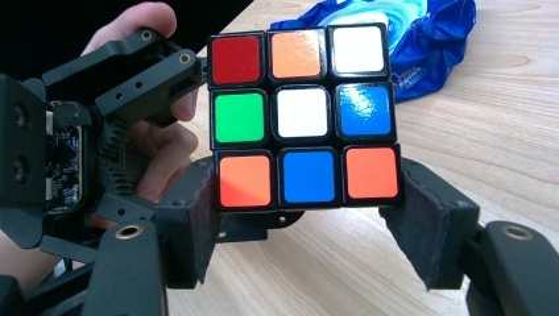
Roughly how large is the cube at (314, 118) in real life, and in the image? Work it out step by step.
Actual size ≈ 5.3 cm
Opposite edges: (211, 125), (394, 113)
Apparent size = √((394 − 211)² + (125 − 113)²) = 183 px
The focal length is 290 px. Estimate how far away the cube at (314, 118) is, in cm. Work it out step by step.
Distance = focal length × actual size / apparent size = 290 × 5.3 / 183 = 8.4 cm
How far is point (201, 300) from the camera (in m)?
0.214
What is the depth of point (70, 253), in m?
0.111
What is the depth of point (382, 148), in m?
0.081
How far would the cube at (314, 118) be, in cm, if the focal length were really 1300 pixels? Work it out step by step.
Distance = focal length × actual size / apparent size = 1300 × 5.3 / 183 = 37.7 cm
